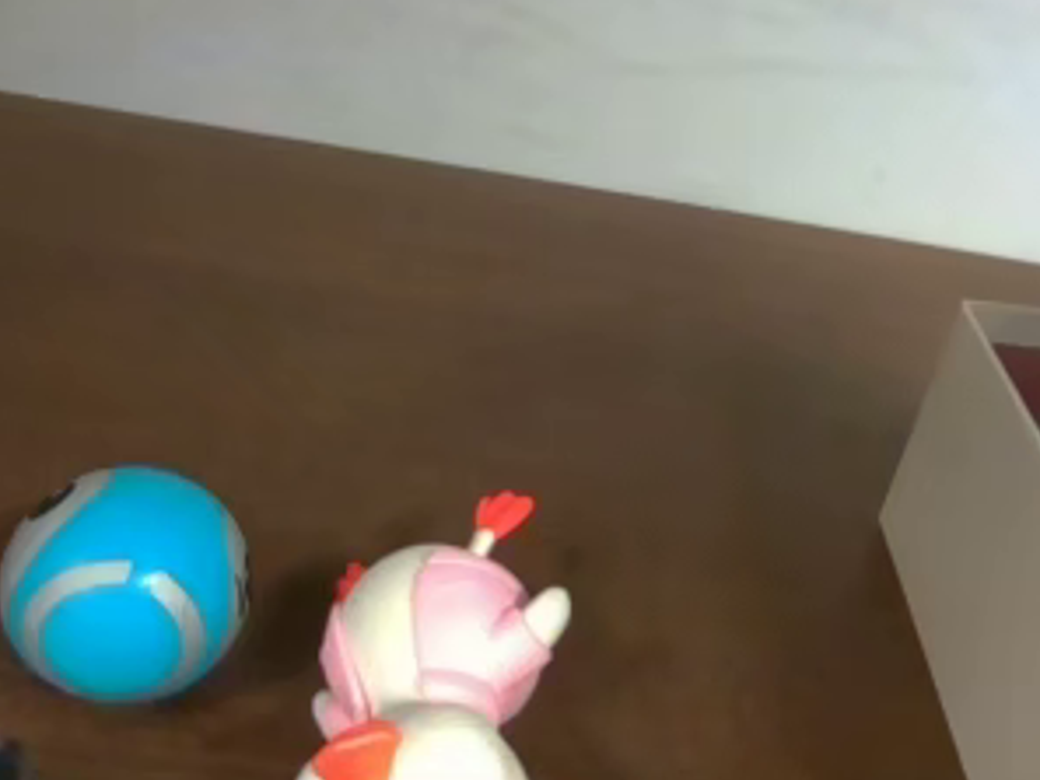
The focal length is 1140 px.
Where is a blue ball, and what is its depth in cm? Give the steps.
Pixel: (124, 578)
Opposite edges: (122, 466), (122, 701)
Size in pixels = 701 - 466 = 235 px
Actual size ~ 5.6 cm
Depth = focal length * actual size / size in pixels = 1140 * 5.6 / 235 = 27.2 cm
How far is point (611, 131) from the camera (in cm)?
61.1
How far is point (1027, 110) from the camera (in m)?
0.595
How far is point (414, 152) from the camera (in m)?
0.622
